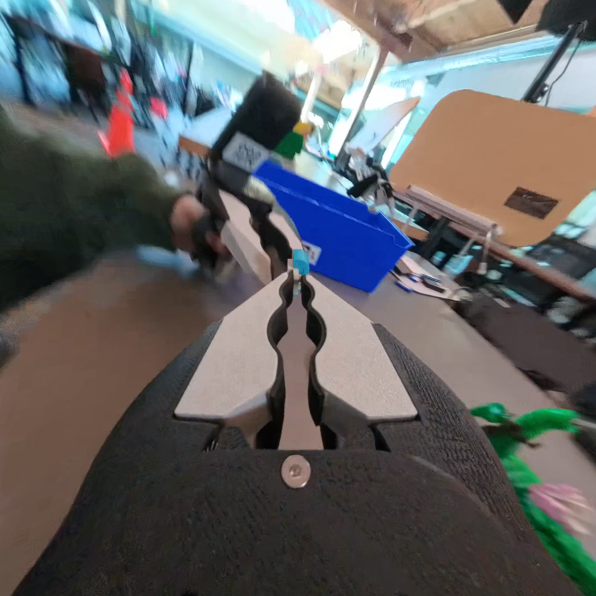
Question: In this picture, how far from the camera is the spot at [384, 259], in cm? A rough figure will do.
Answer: 38 cm, roughly.

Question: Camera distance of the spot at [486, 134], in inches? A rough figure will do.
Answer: About 20 in from the camera.

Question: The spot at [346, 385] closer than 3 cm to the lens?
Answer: no

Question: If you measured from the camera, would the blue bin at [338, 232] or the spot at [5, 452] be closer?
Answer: The spot at [5, 452] is closer to the camera.

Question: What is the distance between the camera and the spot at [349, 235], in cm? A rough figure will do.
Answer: I'd estimate 37 cm.

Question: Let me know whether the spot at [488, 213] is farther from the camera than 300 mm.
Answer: yes

